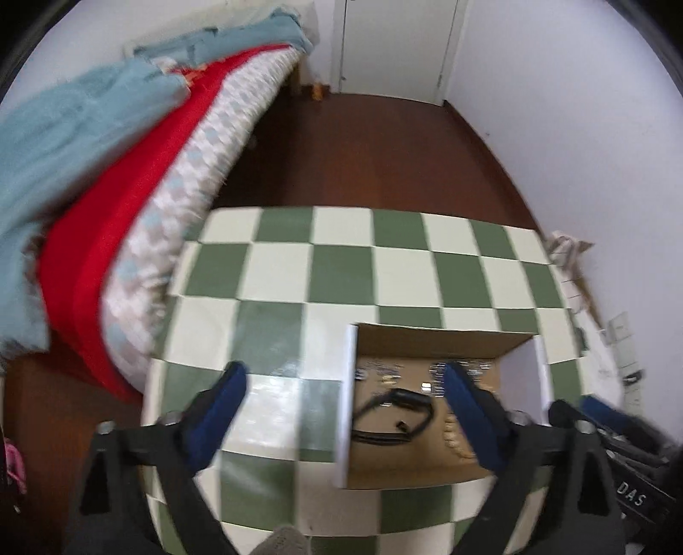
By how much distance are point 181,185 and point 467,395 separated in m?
0.477

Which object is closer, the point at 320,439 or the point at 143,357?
the point at 320,439

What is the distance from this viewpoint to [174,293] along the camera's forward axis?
270 mm

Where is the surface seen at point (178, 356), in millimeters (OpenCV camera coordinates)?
(-178, 72, 235)

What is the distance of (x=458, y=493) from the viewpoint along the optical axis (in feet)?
0.599

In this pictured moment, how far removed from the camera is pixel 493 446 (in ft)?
0.207

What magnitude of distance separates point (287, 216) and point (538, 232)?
1166 mm

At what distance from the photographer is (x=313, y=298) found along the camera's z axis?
0.921 feet

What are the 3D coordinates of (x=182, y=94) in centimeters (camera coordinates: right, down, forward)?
(-44.5, -53.9, 46.6)

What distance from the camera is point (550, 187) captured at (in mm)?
820

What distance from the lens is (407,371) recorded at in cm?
24.5

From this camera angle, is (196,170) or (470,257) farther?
(196,170)

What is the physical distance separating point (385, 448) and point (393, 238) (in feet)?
0.805

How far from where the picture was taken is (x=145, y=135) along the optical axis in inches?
15.18

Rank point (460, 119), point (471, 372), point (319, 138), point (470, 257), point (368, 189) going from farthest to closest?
1. point (460, 119)
2. point (319, 138)
3. point (368, 189)
4. point (470, 257)
5. point (471, 372)

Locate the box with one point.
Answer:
(348, 384)

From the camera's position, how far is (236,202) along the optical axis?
965 millimetres

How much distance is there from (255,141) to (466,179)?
114.8 centimetres

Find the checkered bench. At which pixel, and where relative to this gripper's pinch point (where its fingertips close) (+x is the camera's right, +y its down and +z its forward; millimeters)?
[342,265], offset (-1, -63, 174)
